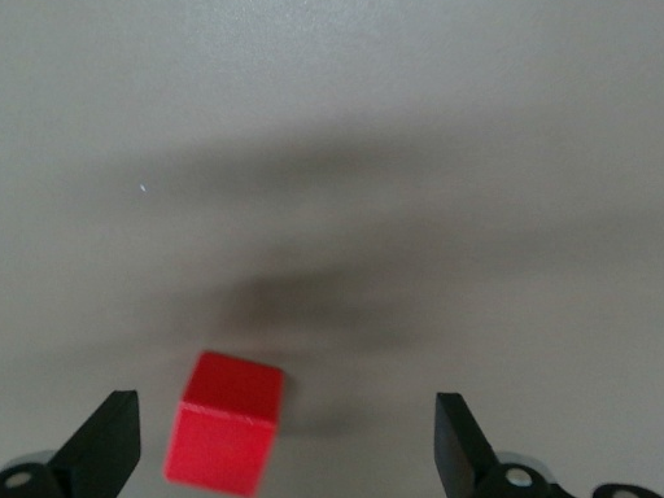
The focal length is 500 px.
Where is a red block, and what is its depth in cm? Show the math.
Location: (227, 422)
Endpoints: (177, 413), (274, 437)
Size in pixels = √((274 − 177)² + (437 − 413)²) = 100 px
Actual size ≈ 4.7 cm
Distance = focal length × actual size / size in pixels = 500 × 4.7 / 100 = 23.5 cm
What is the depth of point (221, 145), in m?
0.25
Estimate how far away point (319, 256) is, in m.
0.26
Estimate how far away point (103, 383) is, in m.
0.28
